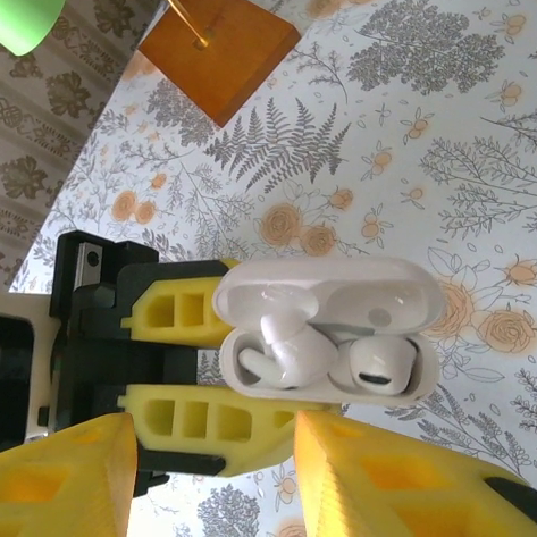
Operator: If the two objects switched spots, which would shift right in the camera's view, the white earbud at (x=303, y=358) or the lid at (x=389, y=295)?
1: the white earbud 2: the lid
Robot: 1
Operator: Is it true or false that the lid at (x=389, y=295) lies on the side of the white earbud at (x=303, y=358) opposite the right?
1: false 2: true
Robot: 1
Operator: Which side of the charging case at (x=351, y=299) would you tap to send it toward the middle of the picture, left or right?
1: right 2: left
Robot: 1
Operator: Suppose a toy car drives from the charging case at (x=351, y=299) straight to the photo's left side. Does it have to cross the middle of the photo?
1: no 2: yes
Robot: 2
